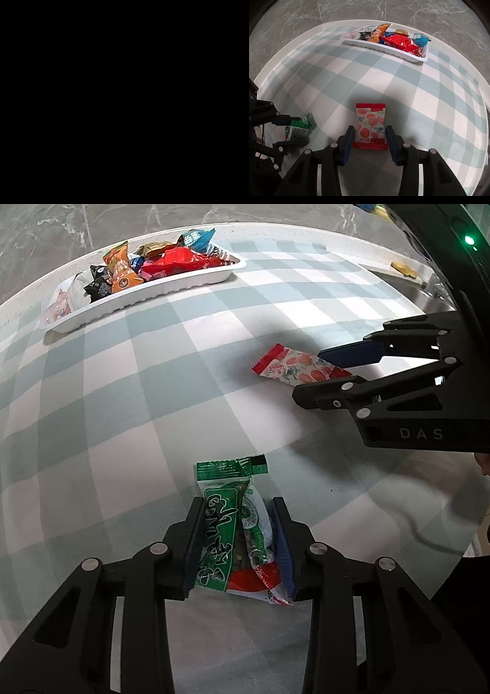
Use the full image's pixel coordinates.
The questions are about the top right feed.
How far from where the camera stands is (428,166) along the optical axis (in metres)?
0.052

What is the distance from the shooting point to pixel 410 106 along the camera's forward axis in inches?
5.75

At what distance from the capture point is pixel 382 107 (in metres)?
0.135

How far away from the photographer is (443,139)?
4.46 inches

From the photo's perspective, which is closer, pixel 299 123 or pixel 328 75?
pixel 299 123

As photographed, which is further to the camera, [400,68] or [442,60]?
[442,60]

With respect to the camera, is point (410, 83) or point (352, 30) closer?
point (410, 83)

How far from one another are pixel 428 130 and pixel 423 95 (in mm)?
67

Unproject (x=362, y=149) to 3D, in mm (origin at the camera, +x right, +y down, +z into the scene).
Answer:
(-10, 63, 115)

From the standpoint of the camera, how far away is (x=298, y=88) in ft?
0.567

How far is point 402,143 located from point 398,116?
59 mm

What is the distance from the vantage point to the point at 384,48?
205 mm

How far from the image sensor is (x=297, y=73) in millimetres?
201

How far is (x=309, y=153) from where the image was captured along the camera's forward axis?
0.061 meters

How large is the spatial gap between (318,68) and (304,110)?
0.121 metres

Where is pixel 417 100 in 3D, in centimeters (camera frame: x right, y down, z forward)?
(8.7, -0.6, 15.1)

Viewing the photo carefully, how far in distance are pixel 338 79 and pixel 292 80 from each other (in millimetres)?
158
